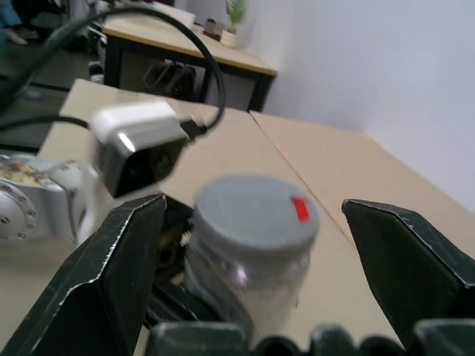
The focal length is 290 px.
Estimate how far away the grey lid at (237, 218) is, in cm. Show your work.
True size ~ 4.7 cm
Edges: (194, 218), (318, 218)
Size in the image = 318 - 194 = 124 px
Depth = focal length * true size / size in the image = 290 * 4.7 / 124 = 11.0 cm
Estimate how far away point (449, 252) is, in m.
0.063
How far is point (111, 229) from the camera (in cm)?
7.0
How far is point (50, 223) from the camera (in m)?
0.212
